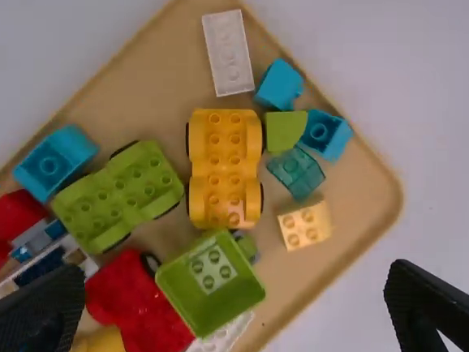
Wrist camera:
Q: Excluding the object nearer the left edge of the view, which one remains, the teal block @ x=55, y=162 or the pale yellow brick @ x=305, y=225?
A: The pale yellow brick.
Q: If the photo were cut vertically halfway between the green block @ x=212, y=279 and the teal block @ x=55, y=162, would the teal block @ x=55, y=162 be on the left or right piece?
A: Left.
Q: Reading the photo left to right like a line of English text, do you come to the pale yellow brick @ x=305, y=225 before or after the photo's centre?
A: After.
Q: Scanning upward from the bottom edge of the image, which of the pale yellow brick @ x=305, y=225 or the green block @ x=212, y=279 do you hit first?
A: The green block.
